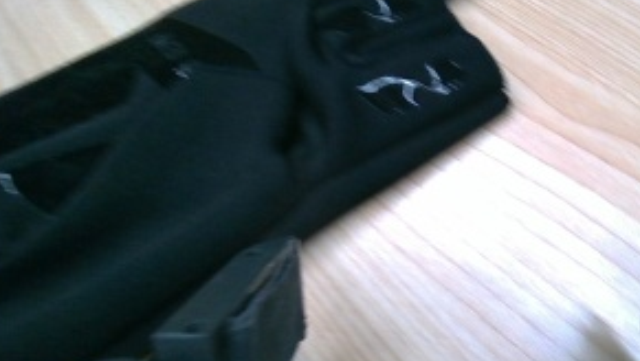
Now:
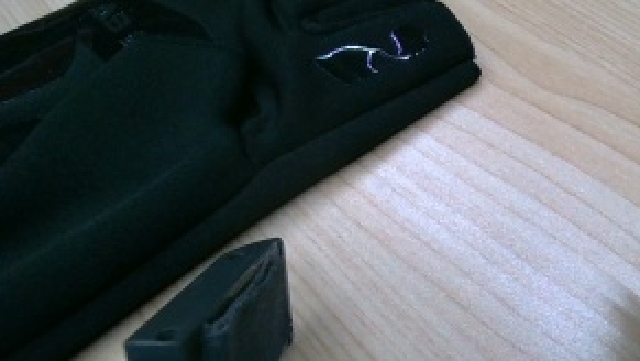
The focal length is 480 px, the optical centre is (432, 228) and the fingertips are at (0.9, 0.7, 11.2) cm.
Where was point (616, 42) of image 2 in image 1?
out of view
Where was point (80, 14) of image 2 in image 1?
[141, 43]
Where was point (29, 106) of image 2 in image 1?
[97, 131]
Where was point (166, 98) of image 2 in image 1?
[221, 125]
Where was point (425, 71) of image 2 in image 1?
[457, 100]
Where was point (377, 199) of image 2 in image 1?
[414, 223]
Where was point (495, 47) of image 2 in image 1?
[525, 77]
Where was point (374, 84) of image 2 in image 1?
[411, 113]
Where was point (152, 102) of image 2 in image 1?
[209, 129]
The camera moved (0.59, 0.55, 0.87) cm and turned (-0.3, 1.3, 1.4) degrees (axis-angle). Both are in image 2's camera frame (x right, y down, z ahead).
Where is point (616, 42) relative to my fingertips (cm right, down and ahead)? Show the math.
In image 1: out of view, so can't triangulate
Depth by eye ≈ 14.9 cm
Right of the camera = (x - centre x) · depth / focal length = (616 - 432) · 14.9 / 480 = 5.7 cm
Down from the camera = (y - centre y) · depth / focal length = (42 - 228) · 14.9 / 480 = -5.8 cm
From the fingertips = (right, down, depth) - fingertips = (5.7, -5.8, 14.9) - (0.9, 0.7, 11.2) = (4.8, -6.5, 3.7) cm
Between the fingers? no
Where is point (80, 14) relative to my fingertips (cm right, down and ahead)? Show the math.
In image 1: (141, 43)
Lens distortion: small
With the camera's turn undone = (141, 43) rotated by (0.3, -1.3, -1.4) degrees = (121, 45)
Parallax in x = 121 - 80 = 41 px
Pixels from centre = 121 - 432 = -311 px
Depth = (focal length · move right - pixels from centre · move ahead) / parallax = (480 · 0.59 - (-311) · 0.87) / 41 = (283.2 - (-270.57)) / 41 = 553.77 / 41 = 13.5 cm
Right of the camera = (x - centre x) · depth / focal length = (80 - 432) · 13.5 / 480 = -9.9 cm
Down from the camera = (y - centre y) · depth / focal length = (14 - 228) · 13.5 / 480 = -6.0 cm
From the fingertips = (right, down, depth) - fingertips = (-9.9, -6.0, 13.5) - (0.9, 0.7, 11.2) = (-10.8, -6.7, 2.3) cm
Between the fingers? no
